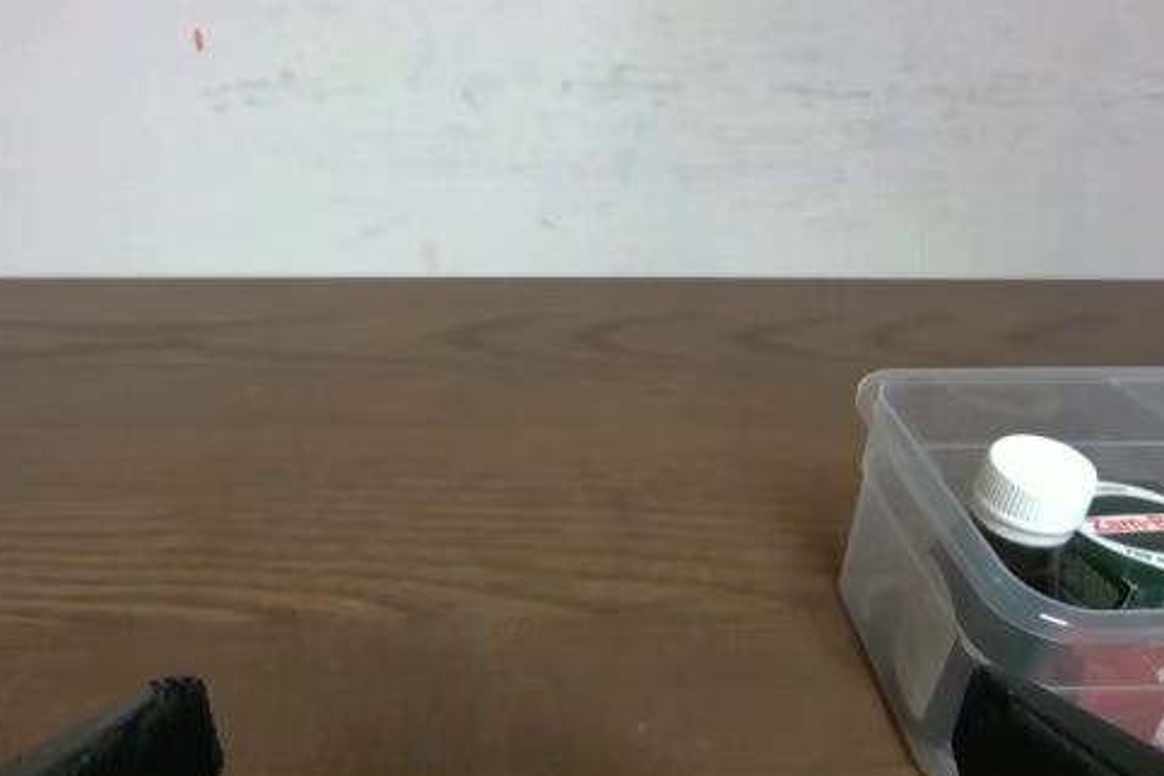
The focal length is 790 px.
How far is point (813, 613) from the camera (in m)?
0.333
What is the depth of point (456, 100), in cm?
53.6
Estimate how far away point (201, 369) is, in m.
0.485
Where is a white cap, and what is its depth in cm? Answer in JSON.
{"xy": [1035, 483], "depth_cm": 22.4}
